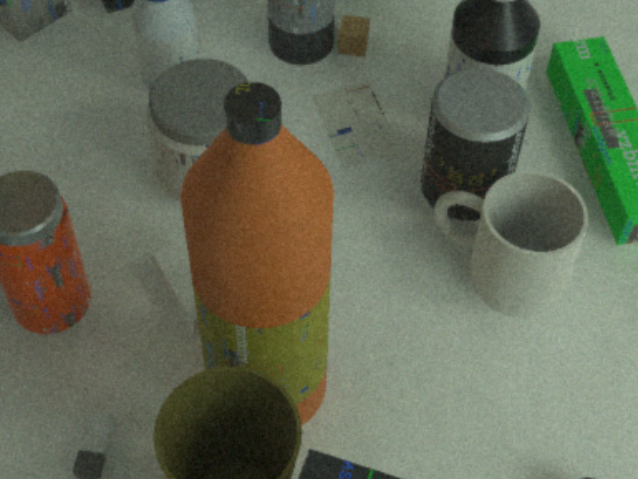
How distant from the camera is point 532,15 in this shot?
894 mm

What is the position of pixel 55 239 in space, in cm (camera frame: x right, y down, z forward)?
(-18.0, 0.0, 77.3)

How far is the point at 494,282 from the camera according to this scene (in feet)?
2.796

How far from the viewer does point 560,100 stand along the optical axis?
991 millimetres

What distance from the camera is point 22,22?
1.017 meters

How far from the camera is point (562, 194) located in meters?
0.849

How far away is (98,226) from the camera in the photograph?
918mm

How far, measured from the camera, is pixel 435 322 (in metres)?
0.872

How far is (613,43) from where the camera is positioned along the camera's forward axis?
104.1cm

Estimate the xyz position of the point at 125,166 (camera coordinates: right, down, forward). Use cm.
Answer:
(-16.4, -6.2, 95.3)

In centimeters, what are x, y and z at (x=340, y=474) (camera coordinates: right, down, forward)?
(1.2, 13.1, 63.7)

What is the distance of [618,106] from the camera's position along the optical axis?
0.946 metres
